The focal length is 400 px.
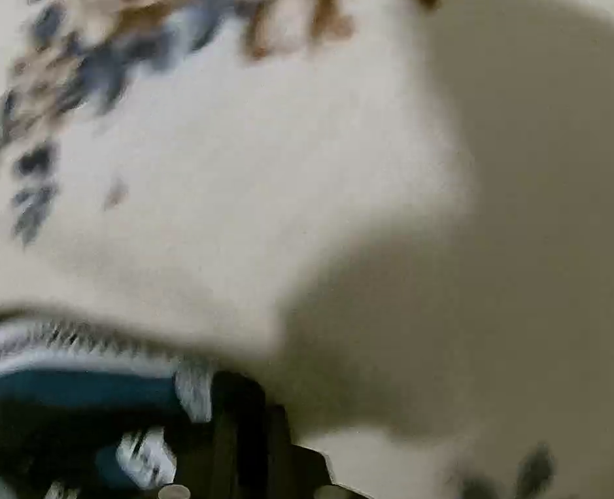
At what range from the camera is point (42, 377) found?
0.138 meters

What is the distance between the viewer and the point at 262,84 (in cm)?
10.8

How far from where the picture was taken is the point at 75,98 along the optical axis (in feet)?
0.432

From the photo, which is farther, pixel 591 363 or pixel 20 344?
pixel 20 344

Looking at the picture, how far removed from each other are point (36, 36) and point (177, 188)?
4.72 inches

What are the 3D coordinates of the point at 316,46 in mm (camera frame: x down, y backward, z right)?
(-57, -103, 4)

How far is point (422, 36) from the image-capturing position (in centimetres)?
9.4

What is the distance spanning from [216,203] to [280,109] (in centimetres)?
3.3

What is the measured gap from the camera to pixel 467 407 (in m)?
0.097

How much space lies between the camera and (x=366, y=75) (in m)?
0.099

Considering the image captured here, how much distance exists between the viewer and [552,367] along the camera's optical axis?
0.091 metres

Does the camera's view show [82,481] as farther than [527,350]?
Yes

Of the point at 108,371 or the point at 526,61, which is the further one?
the point at 108,371

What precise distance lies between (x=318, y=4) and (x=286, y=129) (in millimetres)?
40

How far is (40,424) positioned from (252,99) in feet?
0.520

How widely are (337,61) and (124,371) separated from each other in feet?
0.394

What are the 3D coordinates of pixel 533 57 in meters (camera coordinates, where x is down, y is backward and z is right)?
(-0.052, -0.086, 0.061)

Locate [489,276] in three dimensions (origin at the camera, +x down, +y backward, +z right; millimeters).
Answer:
(5, -96, 47)

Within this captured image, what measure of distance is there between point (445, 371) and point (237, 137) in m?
0.085

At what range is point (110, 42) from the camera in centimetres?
12.5

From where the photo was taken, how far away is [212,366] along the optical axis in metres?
0.119
